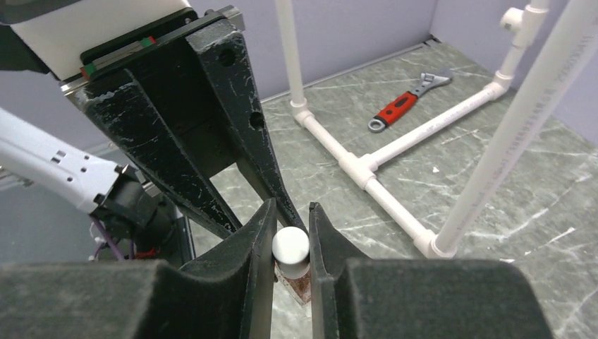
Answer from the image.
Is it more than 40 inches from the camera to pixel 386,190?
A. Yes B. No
B. No
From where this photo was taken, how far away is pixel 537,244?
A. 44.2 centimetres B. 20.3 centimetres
A. 44.2 centimetres
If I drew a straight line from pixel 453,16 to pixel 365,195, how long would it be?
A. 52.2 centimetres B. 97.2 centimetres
A. 52.2 centimetres
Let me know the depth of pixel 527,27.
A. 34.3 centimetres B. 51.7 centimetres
B. 51.7 centimetres
